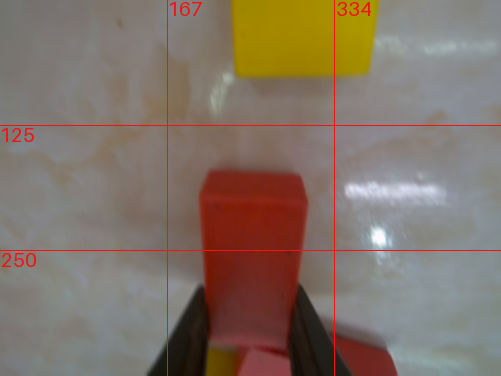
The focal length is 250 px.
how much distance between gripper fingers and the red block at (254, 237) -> 3.7 cm
